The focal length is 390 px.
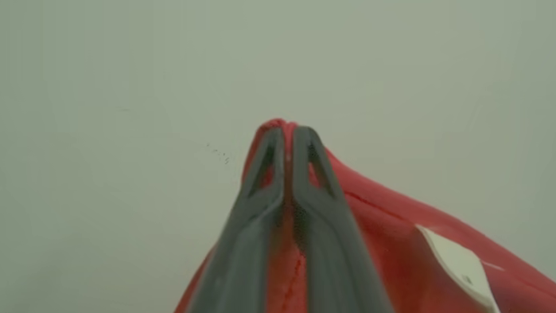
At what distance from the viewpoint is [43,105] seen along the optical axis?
8.50 inches

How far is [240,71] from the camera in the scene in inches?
14.07

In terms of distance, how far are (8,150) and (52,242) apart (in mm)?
58

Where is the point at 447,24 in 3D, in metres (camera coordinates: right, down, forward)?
(0.198, -0.154, 0.431)

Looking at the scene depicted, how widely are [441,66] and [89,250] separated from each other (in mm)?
403

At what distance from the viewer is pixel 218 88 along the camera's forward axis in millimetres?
352

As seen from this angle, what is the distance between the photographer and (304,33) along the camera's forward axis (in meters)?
0.378

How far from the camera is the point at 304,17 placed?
37.7 centimetres

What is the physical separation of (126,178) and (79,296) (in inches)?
2.93

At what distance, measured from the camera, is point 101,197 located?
0.233 m

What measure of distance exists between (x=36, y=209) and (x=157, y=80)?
4.09 inches

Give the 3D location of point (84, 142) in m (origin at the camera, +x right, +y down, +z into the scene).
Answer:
(-0.114, -0.009, 0.227)

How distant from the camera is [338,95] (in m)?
0.398

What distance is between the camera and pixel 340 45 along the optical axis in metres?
0.394

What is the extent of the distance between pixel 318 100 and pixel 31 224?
266mm

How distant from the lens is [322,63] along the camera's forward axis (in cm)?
38.8

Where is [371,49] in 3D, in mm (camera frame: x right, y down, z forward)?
(103, -117, 408)

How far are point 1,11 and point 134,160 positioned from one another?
0.112 metres
